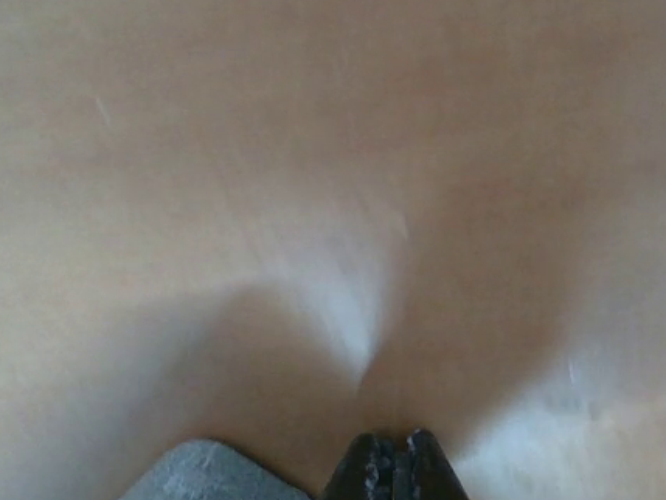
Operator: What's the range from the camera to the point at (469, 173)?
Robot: Approx. 70 millimetres
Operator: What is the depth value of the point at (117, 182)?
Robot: Approx. 83 millimetres
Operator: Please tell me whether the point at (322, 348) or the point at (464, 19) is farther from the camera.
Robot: The point at (322, 348)
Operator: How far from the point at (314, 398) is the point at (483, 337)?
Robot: Approx. 29 millimetres
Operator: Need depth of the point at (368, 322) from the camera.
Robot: Approx. 84 millimetres
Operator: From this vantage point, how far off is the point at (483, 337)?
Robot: Approx. 81 millimetres
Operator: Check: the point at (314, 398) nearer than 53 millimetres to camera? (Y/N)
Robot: N
